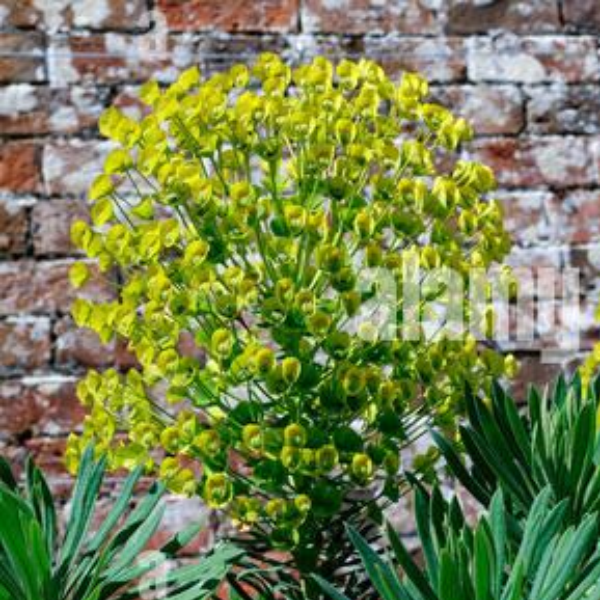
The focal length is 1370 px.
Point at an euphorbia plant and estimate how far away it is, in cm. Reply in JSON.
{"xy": [283, 291], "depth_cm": 125.0}
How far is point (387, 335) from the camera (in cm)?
129.0
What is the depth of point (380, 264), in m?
1.285
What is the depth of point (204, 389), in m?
1.292
